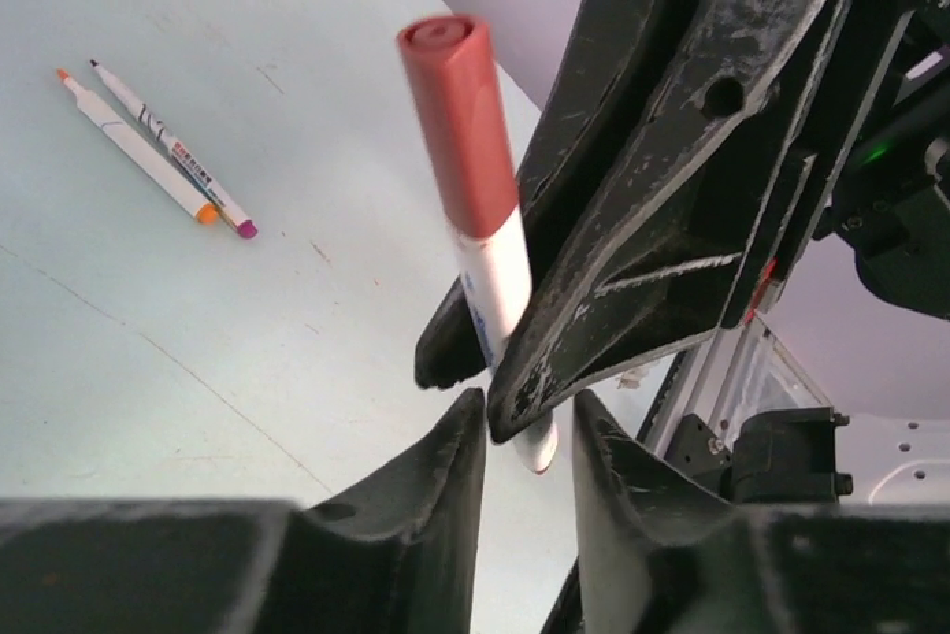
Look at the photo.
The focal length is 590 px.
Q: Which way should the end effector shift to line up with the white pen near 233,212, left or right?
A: My answer: left.
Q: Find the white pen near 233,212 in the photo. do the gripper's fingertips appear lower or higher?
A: The gripper's fingertips are lower in the photo.
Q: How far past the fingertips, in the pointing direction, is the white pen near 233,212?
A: 19.5 centimeters more.
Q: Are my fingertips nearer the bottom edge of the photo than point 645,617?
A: No.
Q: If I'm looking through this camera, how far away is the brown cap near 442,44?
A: I'd say 7.3 centimeters.
